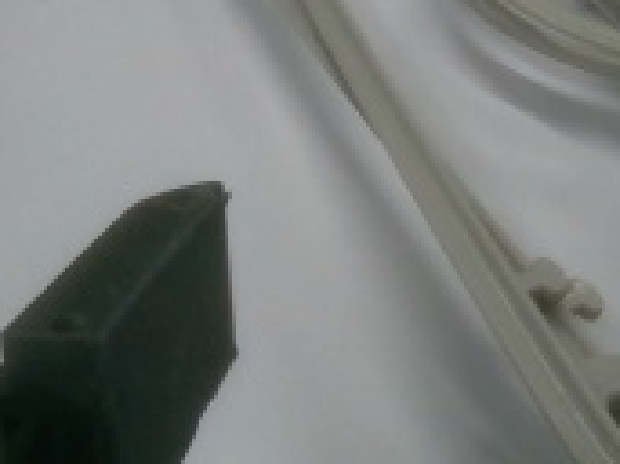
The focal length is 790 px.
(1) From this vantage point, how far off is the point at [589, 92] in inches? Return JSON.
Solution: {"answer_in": 9.5}
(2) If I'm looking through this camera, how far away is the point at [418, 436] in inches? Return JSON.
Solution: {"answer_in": 7.1}
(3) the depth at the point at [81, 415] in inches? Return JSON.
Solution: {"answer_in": 2.8}
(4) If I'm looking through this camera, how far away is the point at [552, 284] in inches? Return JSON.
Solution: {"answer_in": 7.1}
